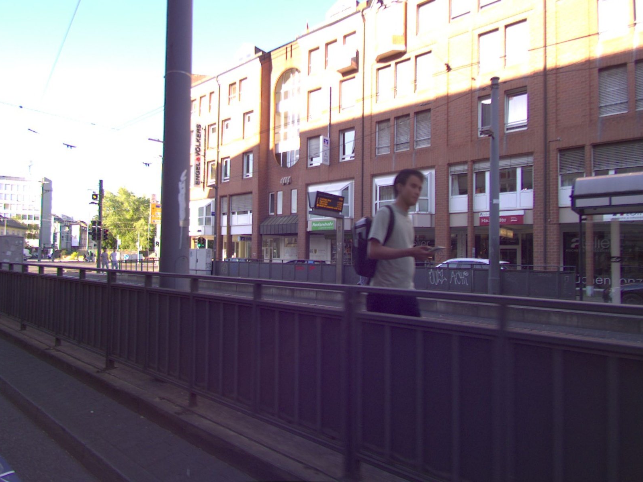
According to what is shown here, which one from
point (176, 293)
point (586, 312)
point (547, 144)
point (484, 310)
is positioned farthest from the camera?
point (547, 144)

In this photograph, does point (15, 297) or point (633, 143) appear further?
point (633, 143)

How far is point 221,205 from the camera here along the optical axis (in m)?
34.3

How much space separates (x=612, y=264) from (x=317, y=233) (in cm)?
1970

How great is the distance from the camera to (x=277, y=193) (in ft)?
103

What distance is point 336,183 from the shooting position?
88.6 ft

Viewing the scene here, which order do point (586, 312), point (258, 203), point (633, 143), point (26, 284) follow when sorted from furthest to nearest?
point (258, 203) → point (633, 143) → point (586, 312) → point (26, 284)

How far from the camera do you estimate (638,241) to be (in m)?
22.7

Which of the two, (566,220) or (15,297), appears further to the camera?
(566,220)

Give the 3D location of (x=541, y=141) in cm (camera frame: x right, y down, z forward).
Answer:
(1021, -454, 1962)

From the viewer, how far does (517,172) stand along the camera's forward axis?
2444 cm

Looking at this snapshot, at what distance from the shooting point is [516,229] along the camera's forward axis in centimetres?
2353

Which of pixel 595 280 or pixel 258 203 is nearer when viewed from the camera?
pixel 595 280

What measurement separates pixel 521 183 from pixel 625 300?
16213 mm

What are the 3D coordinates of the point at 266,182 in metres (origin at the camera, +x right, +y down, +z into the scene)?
(-4.46, -4.58, 31.93)

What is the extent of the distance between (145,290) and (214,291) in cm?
281

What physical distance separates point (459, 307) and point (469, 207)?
12401 millimetres

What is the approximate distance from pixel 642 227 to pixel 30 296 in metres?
24.0

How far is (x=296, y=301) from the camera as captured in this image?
12998 mm

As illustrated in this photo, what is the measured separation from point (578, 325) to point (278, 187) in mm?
24761

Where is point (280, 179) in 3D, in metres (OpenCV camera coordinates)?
(-3.28, -4.66, 31.25)

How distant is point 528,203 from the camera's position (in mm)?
20112

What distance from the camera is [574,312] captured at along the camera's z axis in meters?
8.87
